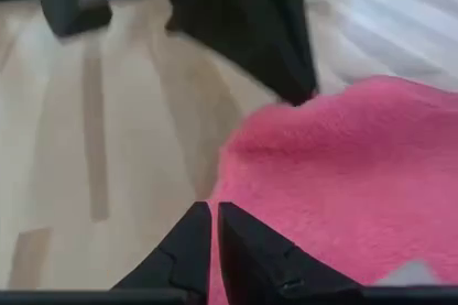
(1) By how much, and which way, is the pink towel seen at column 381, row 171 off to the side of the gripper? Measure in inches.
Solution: 3.5 inches to the right
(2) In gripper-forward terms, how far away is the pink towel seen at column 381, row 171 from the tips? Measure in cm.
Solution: 6.6 centimetres
